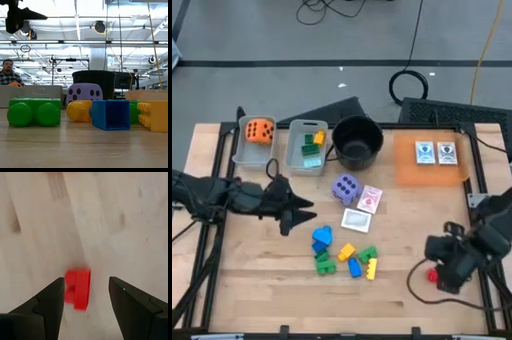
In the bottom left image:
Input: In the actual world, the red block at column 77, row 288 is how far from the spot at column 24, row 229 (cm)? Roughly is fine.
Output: The distance is about 13 cm.
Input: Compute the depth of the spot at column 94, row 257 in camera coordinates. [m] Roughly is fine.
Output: It's 0.24 m away.
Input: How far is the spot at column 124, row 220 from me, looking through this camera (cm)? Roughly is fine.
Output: Maybe 23 cm.
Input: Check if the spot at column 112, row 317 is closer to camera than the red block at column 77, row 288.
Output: Nope.
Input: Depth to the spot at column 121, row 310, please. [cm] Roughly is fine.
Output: It's roughly 9 cm from the lens.
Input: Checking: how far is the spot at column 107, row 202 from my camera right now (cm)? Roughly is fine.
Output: 23 cm or so.
